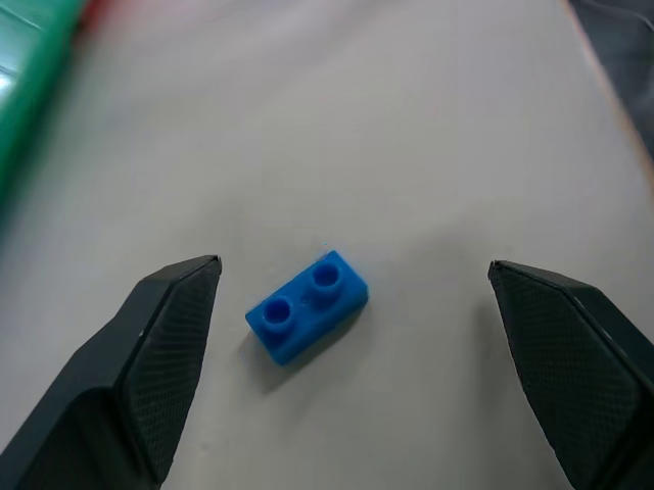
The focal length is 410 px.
width of the blue block (centimeters)? Format: JSON
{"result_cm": 1.7}
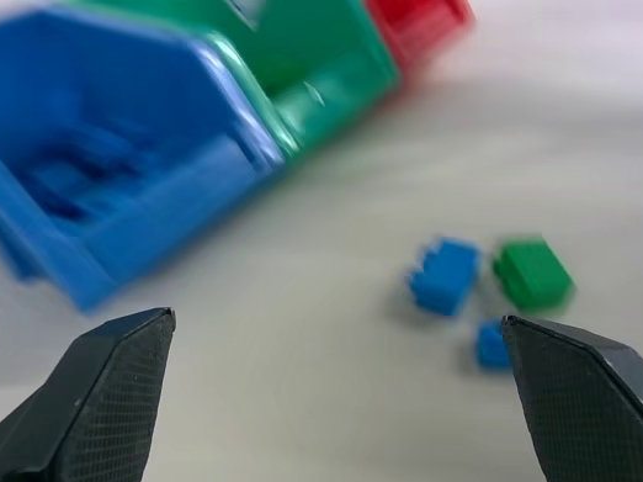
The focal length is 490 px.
width of the green block at (536,282) (centimeters)? Format: JSON
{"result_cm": 2.6}
